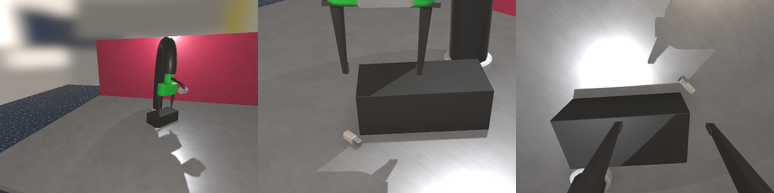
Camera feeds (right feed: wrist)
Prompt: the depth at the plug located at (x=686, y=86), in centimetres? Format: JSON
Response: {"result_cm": 23.9}

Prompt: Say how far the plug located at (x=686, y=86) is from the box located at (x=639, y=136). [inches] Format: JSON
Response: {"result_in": 4.3}

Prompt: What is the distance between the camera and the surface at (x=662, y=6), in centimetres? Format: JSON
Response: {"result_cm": 20.2}

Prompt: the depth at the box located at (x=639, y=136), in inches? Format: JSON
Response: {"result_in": 8.4}

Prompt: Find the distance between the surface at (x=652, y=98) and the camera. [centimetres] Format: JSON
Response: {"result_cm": 24.3}

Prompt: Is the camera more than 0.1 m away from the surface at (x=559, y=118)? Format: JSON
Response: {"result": true}

